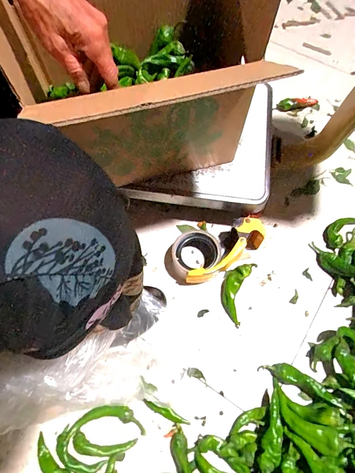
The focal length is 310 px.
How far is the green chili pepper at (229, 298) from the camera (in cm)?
55.1
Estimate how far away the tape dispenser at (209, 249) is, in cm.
56.1
